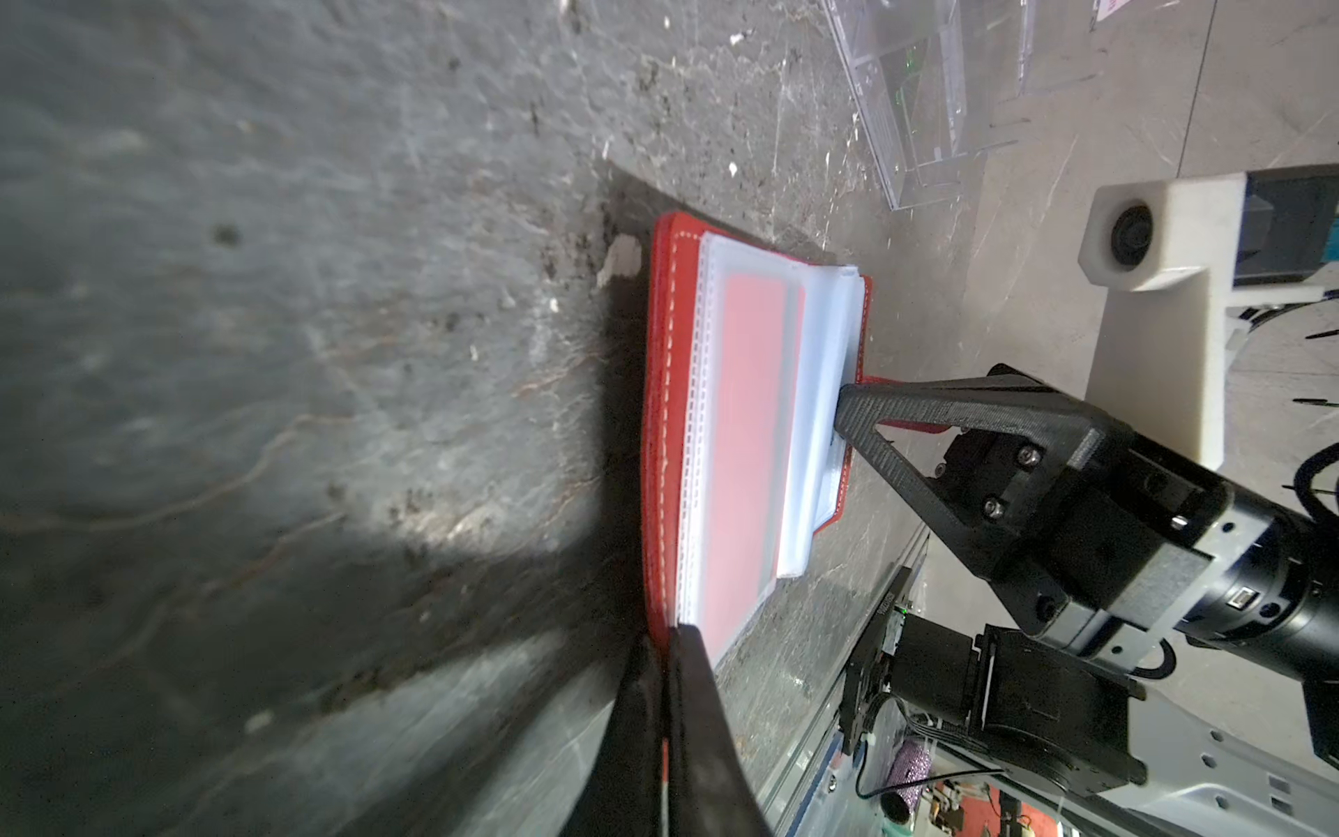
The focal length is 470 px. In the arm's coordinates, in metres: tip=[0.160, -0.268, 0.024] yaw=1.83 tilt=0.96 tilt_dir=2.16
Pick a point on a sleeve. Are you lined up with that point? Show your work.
Sleeve: pixel (747, 448)
Spot straight below the gripper: (609, 637)
Offset right in the image ~ 0.033 m
Offset up in the image ~ 0.035 m
Image right, in the arm's axes = (cos(yaw), sin(yaw)) = (cos(1.83), sin(1.83)) = (-0.256, 0.967)
Image up, in the arm's axes = (-sin(yaw), cos(yaw)) = (-0.967, -0.256)
Move = offset right * image right + offset up * image up = 0.033 * (-0.256, 0.967) + 0.035 * (-0.967, -0.256) = (-0.042, 0.023) m
New position = tip + move = (0.160, -0.268) + (-0.042, 0.023) = (0.118, -0.245) m
Distance to move = sqrt((-0.042)**2 + 0.023**2) = 0.048 m
Lined up (within 0.02 m)? 0.048 >= 0.02, so no
